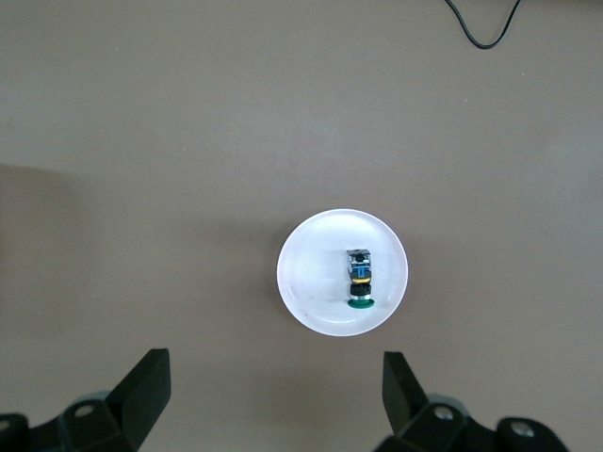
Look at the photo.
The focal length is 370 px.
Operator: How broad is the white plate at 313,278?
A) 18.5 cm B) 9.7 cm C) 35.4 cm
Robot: A)
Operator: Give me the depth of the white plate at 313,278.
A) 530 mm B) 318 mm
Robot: A)
